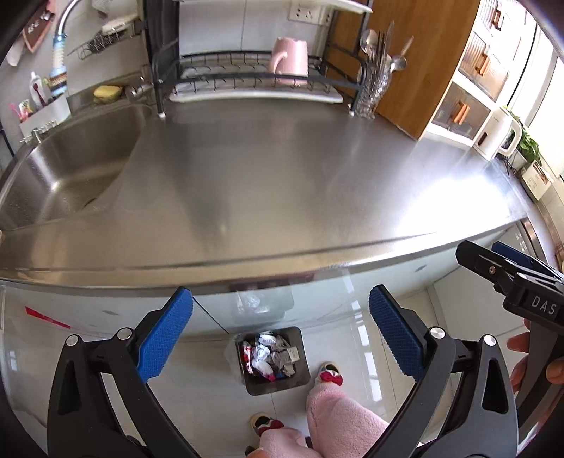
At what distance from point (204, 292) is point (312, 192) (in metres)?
0.174

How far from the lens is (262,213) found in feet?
0.796

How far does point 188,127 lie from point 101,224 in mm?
215

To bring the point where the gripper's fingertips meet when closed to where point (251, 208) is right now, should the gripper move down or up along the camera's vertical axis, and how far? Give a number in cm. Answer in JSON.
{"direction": "up", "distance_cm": 5.6}

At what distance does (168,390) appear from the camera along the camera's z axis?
0.649m

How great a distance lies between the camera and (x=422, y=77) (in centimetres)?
31.8

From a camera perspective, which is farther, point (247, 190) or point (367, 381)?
point (367, 381)

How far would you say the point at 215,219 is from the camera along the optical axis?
0.754ft

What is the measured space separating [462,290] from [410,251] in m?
1.030

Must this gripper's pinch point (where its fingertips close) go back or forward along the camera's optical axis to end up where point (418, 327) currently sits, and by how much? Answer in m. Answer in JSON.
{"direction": "back", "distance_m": 0.061}

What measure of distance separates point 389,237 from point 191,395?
976mm

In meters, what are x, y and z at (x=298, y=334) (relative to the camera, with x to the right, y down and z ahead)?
(0.048, 0.325, 0.603)

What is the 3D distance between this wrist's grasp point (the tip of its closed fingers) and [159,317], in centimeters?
7.6

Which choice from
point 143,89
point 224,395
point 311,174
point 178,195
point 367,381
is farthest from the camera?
point 367,381

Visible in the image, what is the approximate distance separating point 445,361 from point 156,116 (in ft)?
1.630

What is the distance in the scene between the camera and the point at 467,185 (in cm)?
37.8

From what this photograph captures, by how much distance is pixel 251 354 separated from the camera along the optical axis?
62.1cm

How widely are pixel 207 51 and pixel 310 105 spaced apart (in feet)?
1.115

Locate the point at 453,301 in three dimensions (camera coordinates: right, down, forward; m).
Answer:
(0.960, 0.421, 0.889)

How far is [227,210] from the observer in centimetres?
23.9

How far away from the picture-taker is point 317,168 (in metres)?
0.297

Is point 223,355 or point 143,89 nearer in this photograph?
point 143,89

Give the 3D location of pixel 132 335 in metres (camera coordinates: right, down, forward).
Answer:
(-0.058, 0.042, 0.061)

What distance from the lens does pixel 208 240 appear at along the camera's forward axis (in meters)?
0.215

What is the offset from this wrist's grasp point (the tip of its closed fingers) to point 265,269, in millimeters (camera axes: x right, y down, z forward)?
(-17, 7, 77)

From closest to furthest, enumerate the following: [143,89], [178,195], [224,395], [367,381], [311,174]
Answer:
[178,195] < [311,174] < [143,89] < [224,395] < [367,381]

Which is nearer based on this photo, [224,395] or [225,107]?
[225,107]
